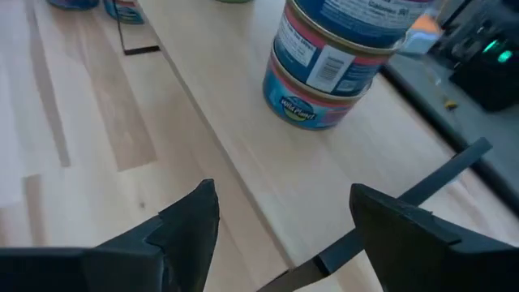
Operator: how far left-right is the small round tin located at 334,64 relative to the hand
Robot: It comes to 3 cm right.
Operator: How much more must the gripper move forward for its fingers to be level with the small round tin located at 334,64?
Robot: Estimated 7 cm.
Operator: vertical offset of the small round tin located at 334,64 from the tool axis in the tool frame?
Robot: That's 5 cm up, gripper frame.
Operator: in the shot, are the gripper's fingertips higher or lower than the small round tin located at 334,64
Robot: In the shot, the gripper's fingertips appear lower than the small round tin located at 334,64.
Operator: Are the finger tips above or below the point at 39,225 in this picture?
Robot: In the picture, the finger tips are above the point at 39,225.
